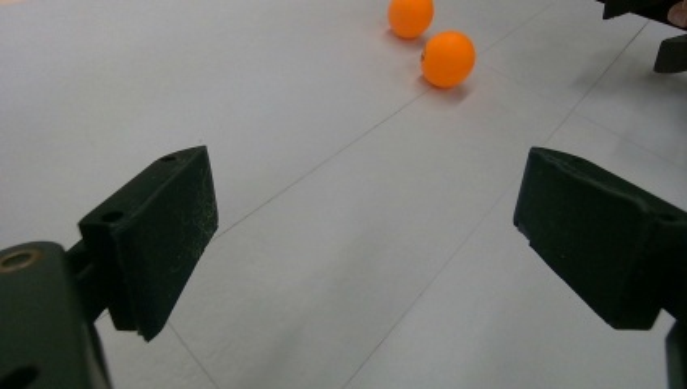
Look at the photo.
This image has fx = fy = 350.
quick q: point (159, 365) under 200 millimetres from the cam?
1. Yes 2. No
1.
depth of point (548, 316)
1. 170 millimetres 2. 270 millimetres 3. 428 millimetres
1.
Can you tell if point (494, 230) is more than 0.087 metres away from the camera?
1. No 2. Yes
2.
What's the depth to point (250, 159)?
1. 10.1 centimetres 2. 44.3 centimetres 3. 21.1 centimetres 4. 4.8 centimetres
3.
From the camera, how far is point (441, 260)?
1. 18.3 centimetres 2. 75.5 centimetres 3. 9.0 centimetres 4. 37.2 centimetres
1.
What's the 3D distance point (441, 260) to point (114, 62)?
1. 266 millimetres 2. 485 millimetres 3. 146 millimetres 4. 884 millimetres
1.
